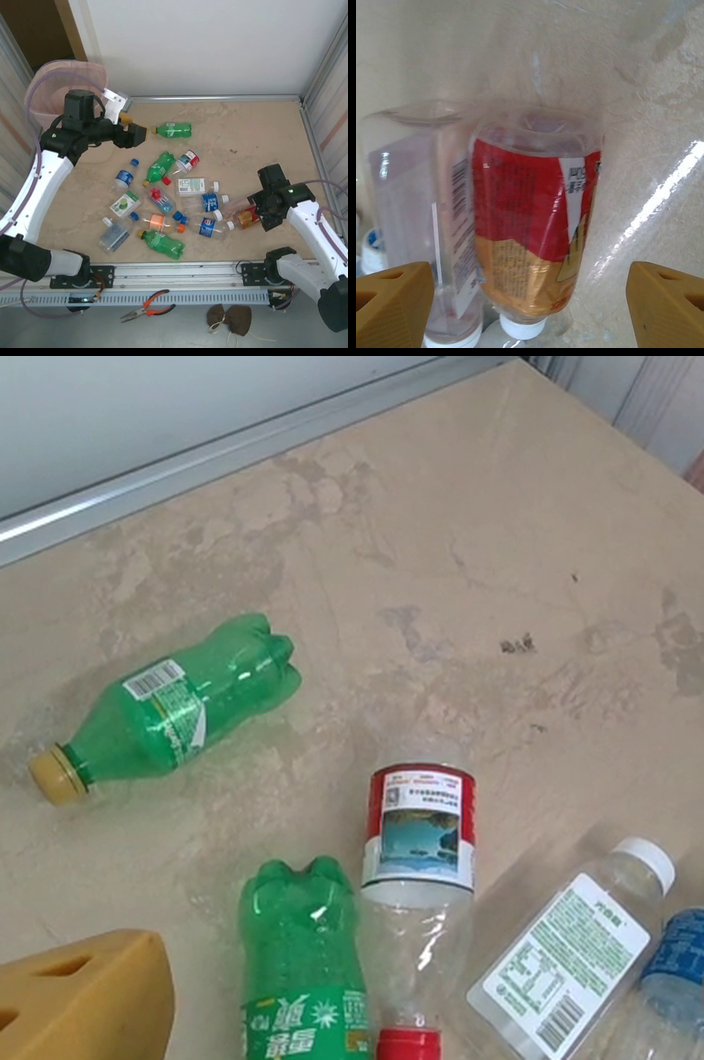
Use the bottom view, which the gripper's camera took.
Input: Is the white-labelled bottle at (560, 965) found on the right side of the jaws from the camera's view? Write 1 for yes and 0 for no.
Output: 1
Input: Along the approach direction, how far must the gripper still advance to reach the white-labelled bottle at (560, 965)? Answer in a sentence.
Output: The white-labelled bottle at (560, 965) lies ahead of the gripper tips, along the gripper axis, by 21.4 centimeters.
